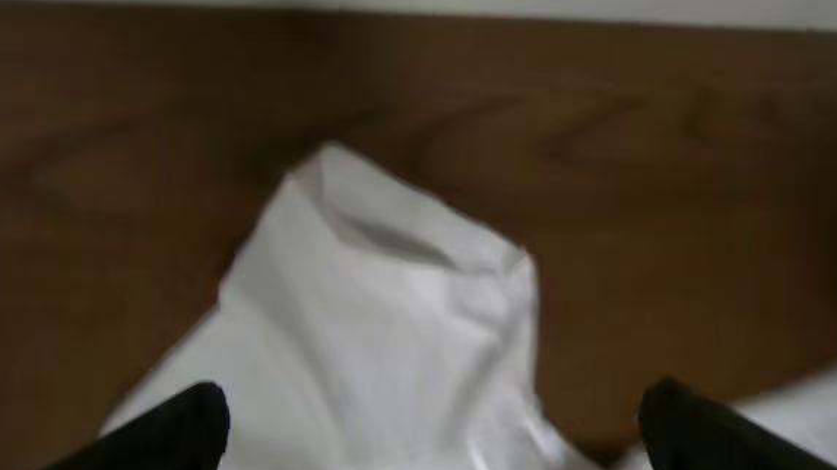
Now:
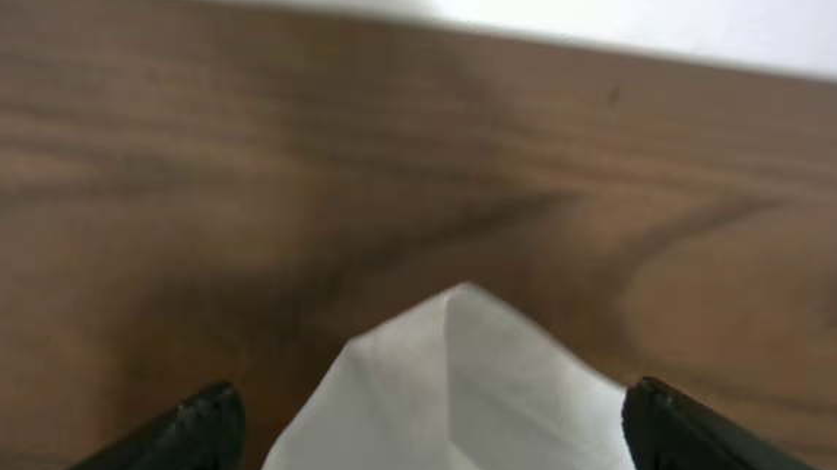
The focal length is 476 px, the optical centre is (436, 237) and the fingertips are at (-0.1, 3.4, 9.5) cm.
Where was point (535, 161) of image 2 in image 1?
[382, 87]
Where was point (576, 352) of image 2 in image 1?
[399, 177]
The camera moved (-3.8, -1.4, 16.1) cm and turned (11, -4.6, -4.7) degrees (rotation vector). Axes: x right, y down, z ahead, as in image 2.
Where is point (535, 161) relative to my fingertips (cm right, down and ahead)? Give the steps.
Match in image 1: (382, 87)
Lens distortion: small
Corrected for the turn = (382, 87) rotated by (-11, 4.6, 4.7) degrees = (430, 181)
Disparity in x = 430 − 535 = -105 px
Pixels from centre = 430 − 436 = -6 px
Depth = (focal length × move right − pixels from centre × move ahead) ÷ disparity = (476 × (-3.8) − (-6) × 16.1) ÷ (-105) = (-1808.8 − (-96.6)) ÷ (-105) = -1712.2 ÷ (-105) = 16.3 cm
Right of the camera = (x − centre x) × depth ÷ focal length = (535 − 436) × 16.3 ÷ 476 = 3.4 cm
Down from the camera = (y − centre y) × depth ÷ focal length = (161 − 237) × 16.3 ÷ 476 = -2.6 cm
From the fingertips = (right, down, depth) − fingertips = (3.4, -2.6, 16.3) − (-0.1, 3.4, 9.5) = (3.5, -6.0, 6.8) cm
Between the fingers? no
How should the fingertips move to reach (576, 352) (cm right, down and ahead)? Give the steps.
Match in image 1: (399, 177)
Lens distortion: small
Corrected for the turn = (399, 177) rotated by (-11, 4.6, 4.7) degrees = (439, 267)
Disparity in x = 439 − 576 = -137 px
Pixels from centre = 439 − 436 = 3 px
Depth = (focal length × move right − pixels from centre × move ahead) ÷ disparity = (476 × (-3.8) − 3 × 16.1) ÷ (-137) = (-1808.8 − 48.3) ÷ (-137) = -1857.1 ÷ (-137) = 13.6 cm
Right of the camera = (x − centre x) × depth ÷ focal length = (576 − 436) × 13.6 ÷ 476 = 4.0 cm
Down from the camera = (y − centre y) × depth ÷ focal length = (352 − 237) × 13.6 ÷ 476 = 3.3 cm
From the fingertips = (right, down, depth) − fingertips = (4.0, 3.3, 13.6) − (-0.1, 3.4, 9.5) = (4.1, -0.1, 4.1) cm
Between the fingers? no
